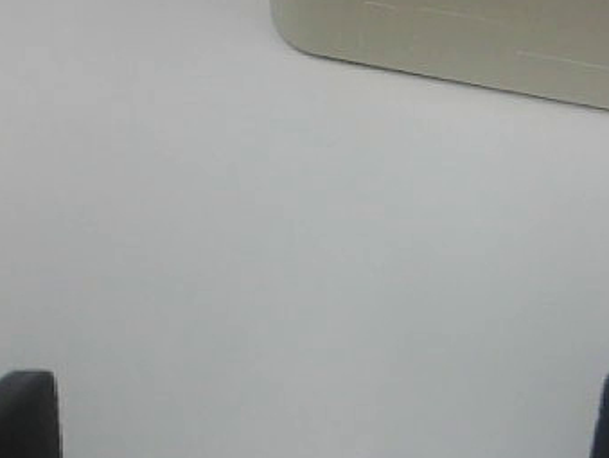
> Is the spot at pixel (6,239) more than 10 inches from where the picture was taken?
Yes.
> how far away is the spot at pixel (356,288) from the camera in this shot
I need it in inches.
16.0 inches.
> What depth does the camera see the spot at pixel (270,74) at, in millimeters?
480 millimeters.
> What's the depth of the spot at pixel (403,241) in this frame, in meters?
0.423 meters.
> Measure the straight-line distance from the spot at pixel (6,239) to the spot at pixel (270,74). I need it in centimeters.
16.0 centimeters.
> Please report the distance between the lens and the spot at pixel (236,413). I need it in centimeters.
37.1 centimeters.
